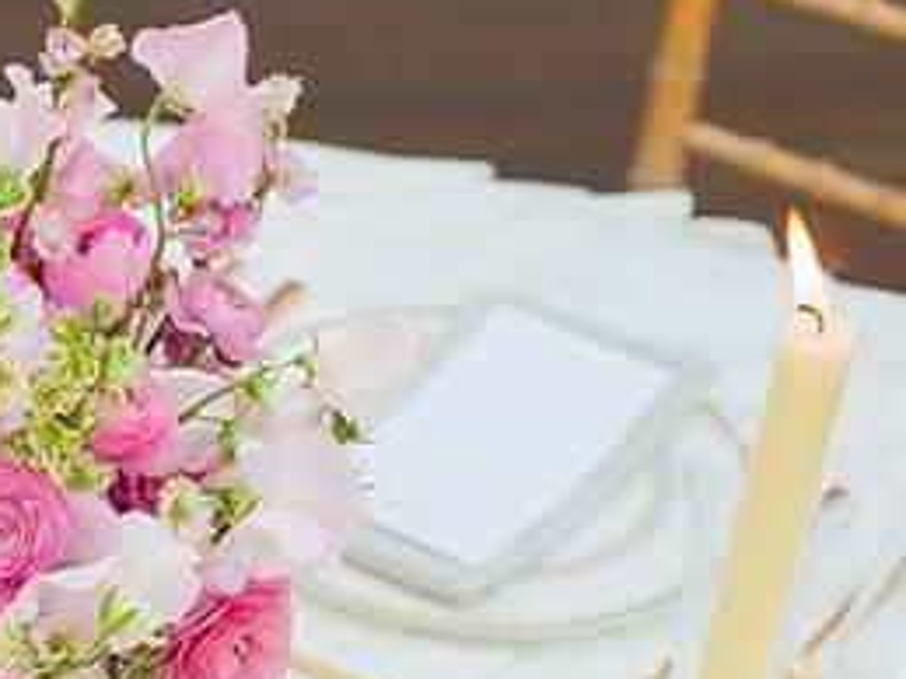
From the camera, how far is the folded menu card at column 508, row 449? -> 6.4 feet.
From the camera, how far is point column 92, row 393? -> 4.6 feet.
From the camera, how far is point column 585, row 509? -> 6.3 feet.
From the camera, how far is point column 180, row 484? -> 4.7 feet.
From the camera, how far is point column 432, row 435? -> 6.4 feet.
